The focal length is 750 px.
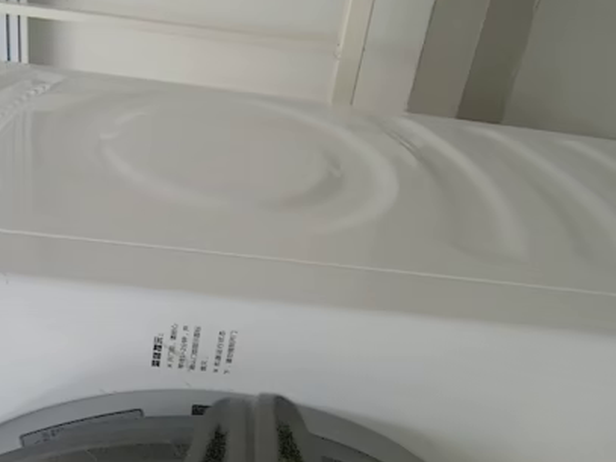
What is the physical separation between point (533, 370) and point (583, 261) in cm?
10.1

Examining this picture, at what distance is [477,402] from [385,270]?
0.316 ft

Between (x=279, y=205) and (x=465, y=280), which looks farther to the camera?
(x=279, y=205)

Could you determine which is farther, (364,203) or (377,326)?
(364,203)

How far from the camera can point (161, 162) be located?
55.2 cm

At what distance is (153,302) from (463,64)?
0.842 m

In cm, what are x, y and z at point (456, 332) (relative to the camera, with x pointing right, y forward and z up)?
(8.2, 42.3, -5.8)

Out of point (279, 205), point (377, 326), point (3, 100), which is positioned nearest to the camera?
point (377, 326)

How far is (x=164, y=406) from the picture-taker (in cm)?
41.2

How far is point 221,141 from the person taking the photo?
616 mm

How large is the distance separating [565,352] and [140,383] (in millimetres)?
247

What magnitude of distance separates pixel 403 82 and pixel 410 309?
91.6 centimetres

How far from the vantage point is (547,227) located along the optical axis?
21.58 inches

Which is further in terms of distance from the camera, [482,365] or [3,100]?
[3,100]

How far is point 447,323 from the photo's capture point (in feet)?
1.378

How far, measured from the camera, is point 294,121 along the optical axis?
0.693 metres

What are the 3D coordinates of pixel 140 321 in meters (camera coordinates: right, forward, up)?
(-0.094, 0.399, -0.050)

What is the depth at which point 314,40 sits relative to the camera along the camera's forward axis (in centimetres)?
123.9

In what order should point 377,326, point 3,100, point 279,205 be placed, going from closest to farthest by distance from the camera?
point 377,326, point 279,205, point 3,100

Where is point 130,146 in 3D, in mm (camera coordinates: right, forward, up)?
(-139, 572, 66)

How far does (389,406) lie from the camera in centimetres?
44.3

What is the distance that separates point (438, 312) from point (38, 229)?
0.238m

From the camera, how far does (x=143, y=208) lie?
0.479m
